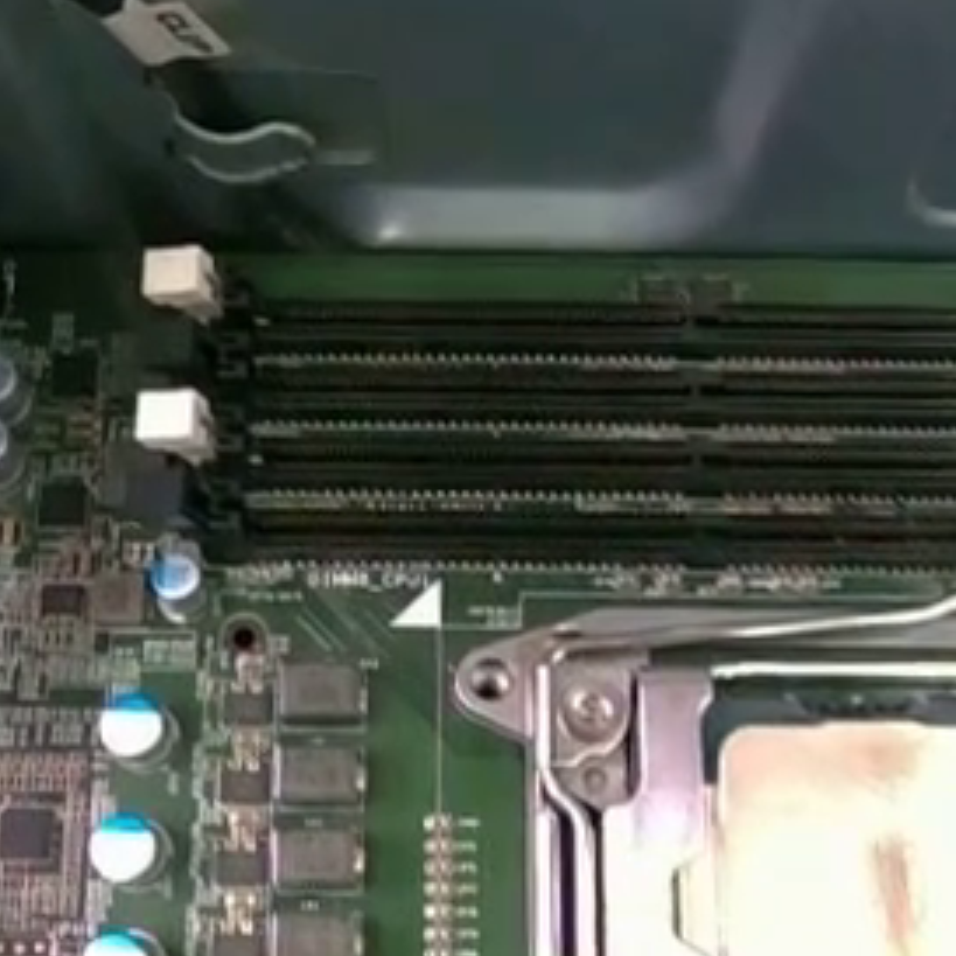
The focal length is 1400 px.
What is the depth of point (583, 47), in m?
0.16
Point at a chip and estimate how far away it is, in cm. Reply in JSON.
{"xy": [316, 691], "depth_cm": 17.3}
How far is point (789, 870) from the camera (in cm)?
16.7
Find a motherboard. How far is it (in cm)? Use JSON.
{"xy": [232, 681], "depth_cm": 18.0}
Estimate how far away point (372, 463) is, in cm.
18.5
